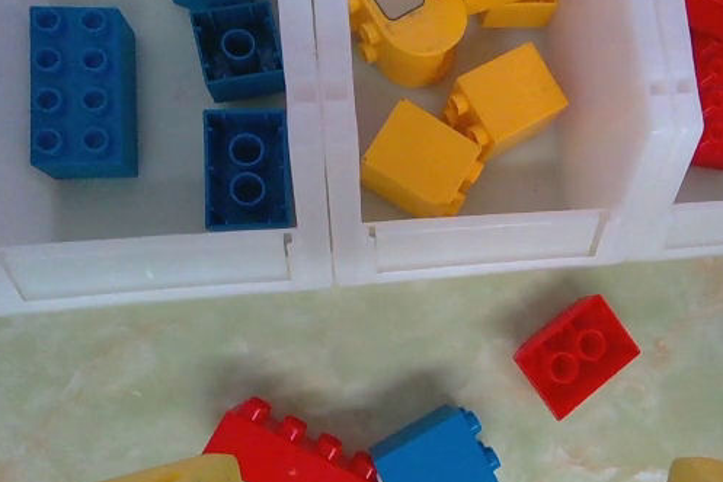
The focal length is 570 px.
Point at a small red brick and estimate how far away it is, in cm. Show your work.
Position in the image: (576, 354)
Endpoints: (534, 387), (619, 321)
Span in pixels = sqrt((619 - 534)^2 + (387 - 321)^2) = 108 px
True span ≈ 4.8 cm
Depth = focal length * true span / span in pixels = 570 * 4.8 / 108 = 25.3 cm
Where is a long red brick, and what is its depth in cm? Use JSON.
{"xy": [291, 463], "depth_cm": 20.8}
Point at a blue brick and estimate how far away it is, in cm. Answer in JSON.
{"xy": [437, 468], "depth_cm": 21.6}
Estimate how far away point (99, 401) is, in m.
0.23
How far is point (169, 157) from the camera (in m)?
0.24
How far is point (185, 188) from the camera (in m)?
0.24
